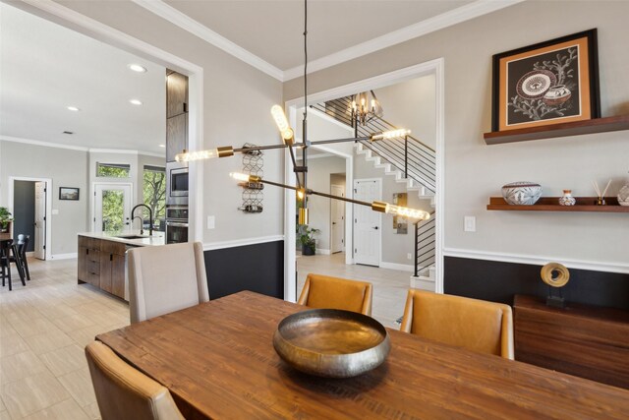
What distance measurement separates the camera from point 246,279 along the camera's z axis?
304 cm

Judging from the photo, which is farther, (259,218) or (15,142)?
(15,142)

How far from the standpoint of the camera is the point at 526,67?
2074mm

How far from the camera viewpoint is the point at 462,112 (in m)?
2.33

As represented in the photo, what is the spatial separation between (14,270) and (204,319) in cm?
723

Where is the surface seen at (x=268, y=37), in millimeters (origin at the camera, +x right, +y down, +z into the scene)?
(-428, -1609, 2701)

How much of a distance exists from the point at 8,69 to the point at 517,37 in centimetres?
532

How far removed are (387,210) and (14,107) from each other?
6.62 m

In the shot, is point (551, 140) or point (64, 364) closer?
point (551, 140)

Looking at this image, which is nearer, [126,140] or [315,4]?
[315,4]

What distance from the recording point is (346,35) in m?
2.68

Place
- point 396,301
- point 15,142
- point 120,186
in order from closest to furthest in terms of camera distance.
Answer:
point 396,301 < point 15,142 < point 120,186

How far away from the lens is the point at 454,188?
238 centimetres

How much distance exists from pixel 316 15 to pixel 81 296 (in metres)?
4.91

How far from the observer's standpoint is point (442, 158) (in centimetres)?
242

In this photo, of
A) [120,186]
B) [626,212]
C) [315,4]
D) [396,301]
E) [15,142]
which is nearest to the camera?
[626,212]

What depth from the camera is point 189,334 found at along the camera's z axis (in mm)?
1303

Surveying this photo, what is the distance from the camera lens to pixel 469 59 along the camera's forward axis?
2.32 metres

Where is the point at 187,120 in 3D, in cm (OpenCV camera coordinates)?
(-134, -94, 304)

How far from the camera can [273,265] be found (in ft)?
11.1

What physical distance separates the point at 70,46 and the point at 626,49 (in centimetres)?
466

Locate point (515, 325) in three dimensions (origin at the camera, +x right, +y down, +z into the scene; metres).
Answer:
(1.30, 0.75, 1.87)

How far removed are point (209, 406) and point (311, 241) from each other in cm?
746
